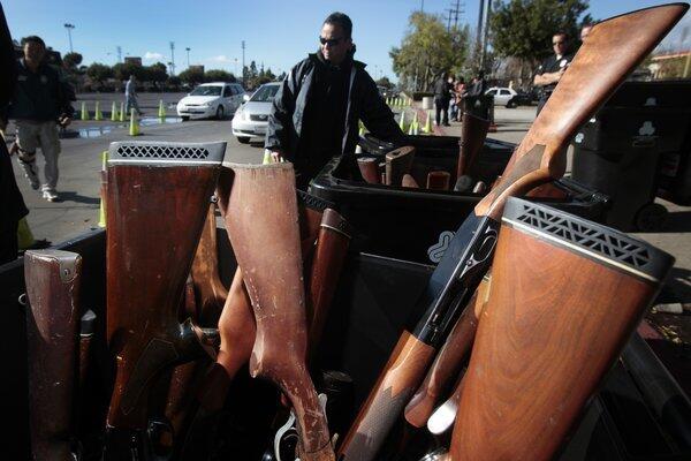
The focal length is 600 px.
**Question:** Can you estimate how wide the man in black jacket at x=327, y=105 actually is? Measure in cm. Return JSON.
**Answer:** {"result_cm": 61.2}

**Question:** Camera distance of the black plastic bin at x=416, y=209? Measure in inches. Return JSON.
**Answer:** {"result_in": 65.5}

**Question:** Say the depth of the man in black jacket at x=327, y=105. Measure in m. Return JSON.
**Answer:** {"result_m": 2.760}

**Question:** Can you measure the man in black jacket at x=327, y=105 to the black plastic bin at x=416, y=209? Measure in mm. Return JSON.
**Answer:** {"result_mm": 1246}

